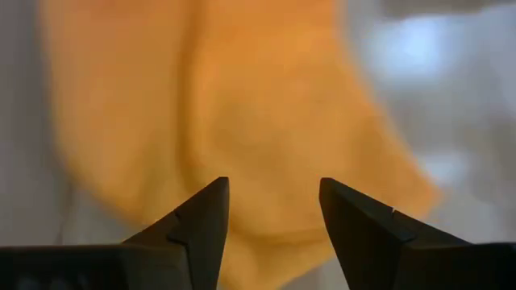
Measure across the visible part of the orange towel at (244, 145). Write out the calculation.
Real span: about 23.2 cm
Opposite edges: (58, 145), (402, 145)
Span in pixels = 402 - 58 = 344 px
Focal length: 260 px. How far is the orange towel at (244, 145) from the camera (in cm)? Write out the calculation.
Depth = focal length * real span / span in pixels = 260 * 23.2 / 344 = 17.5 cm
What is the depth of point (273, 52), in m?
0.19
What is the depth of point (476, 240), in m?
0.21
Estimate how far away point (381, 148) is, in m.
0.20
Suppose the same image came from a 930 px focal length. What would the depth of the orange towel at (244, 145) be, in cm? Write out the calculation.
Depth = focal length * real span / span in pixels = 930 * 23.2 / 344 = 62.7 cm
